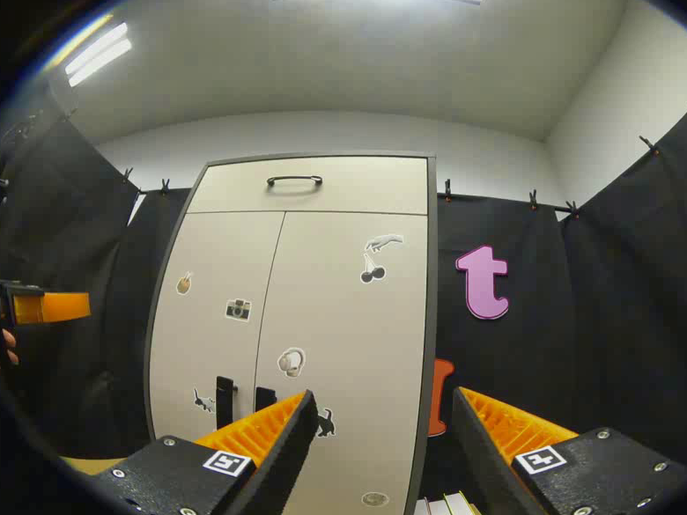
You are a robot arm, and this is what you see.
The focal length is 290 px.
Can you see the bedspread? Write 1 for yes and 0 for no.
0
Give the pixel coordinates of a black cloth wall.
609,310
